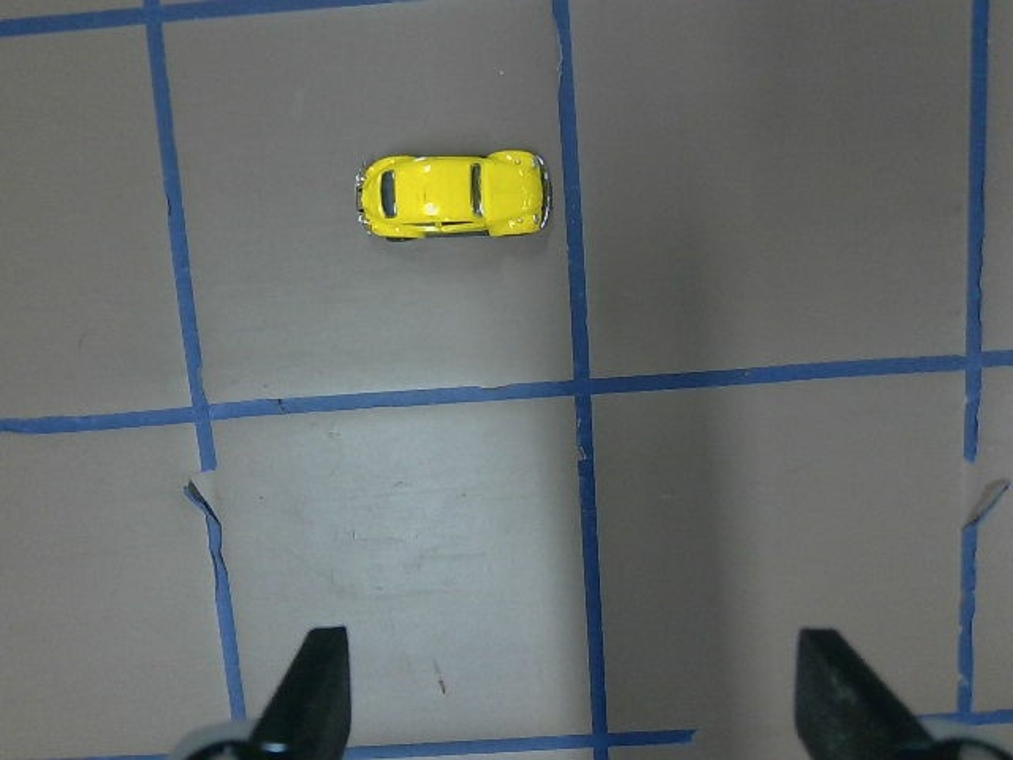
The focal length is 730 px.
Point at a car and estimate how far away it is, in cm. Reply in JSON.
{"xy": [497, 193], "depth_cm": 41.4}
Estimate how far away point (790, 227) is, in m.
0.44
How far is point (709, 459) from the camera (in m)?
0.46
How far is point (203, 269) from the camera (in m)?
0.45
